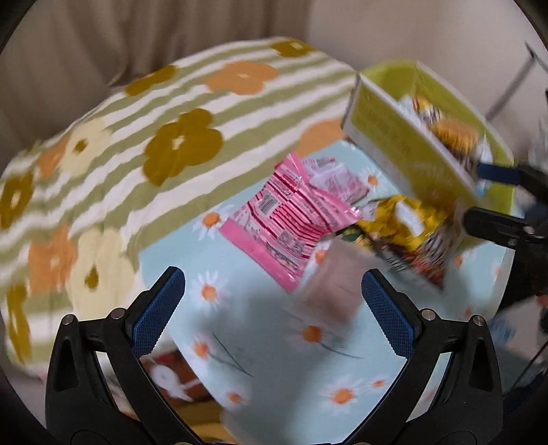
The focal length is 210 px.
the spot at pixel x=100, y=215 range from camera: 446 millimeters
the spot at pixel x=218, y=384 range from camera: 179 millimeters
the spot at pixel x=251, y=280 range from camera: 240 millimeters
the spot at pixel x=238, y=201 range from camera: 297 millimeters
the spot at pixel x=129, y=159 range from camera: 530 millimeters
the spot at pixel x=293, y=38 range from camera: 1049 millimeters
